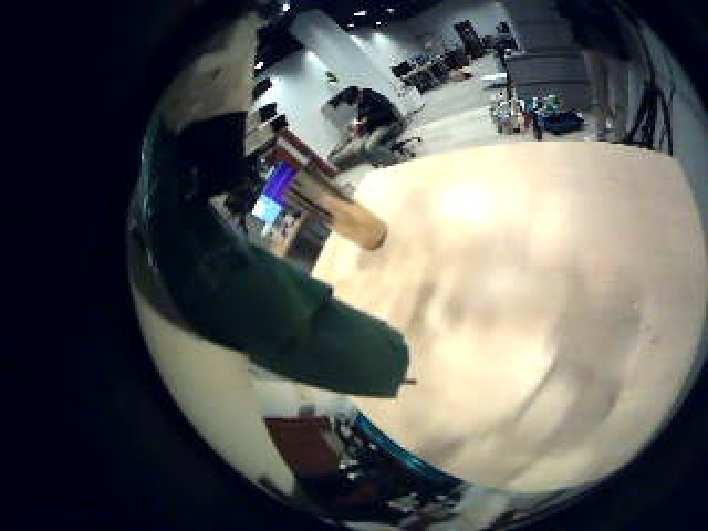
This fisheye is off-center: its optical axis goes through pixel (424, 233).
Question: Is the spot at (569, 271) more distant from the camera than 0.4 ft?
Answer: Yes.

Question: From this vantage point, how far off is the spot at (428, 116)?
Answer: The spot at (428, 116) sits about 9.4 ft away.

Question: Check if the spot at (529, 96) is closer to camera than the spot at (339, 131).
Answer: Yes.

